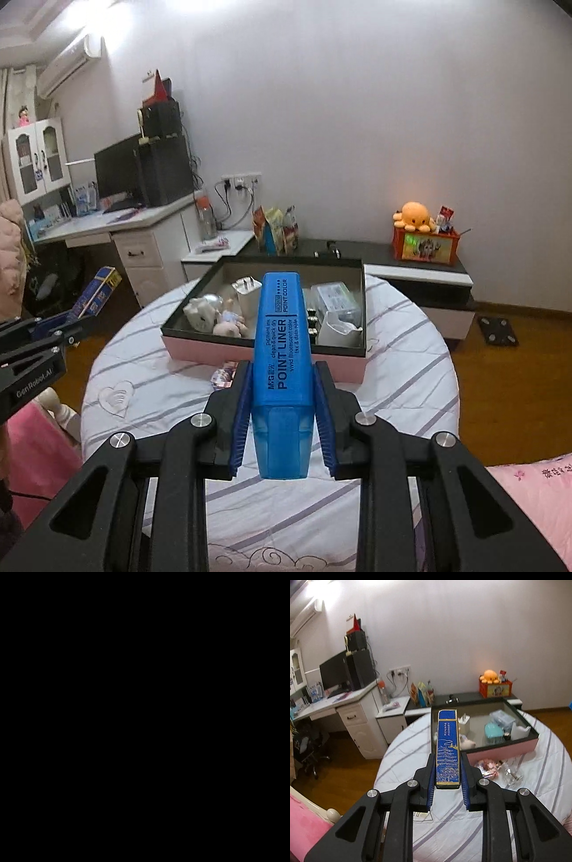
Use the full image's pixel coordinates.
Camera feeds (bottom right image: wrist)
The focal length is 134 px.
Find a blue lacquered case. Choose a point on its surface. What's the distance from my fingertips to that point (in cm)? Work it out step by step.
Where the fingertips would meet: at (445, 757), depth: about 13.1 cm
Blue lacquered case: at (448, 751), depth: about 11.1 cm
Ahead = object depth - fingertip depth = 11.1 - 13.1 = -2.0 cm
Right of the fingertips: about 0.2 cm
Down from the fingertips: about -1.1 cm
Straight-line distance = sqrt(ahead^2 + right^2 + down^2) = sqrt((-2.0)^2 + 0.2^2 + (-1.1)^2) = 2.3 cm
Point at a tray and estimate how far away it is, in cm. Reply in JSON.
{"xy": [506, 751], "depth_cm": 29.6}
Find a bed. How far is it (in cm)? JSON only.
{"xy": [410, 749], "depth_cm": 37.4}
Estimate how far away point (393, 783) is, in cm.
27.5
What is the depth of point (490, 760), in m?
0.294
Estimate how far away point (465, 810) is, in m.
0.214
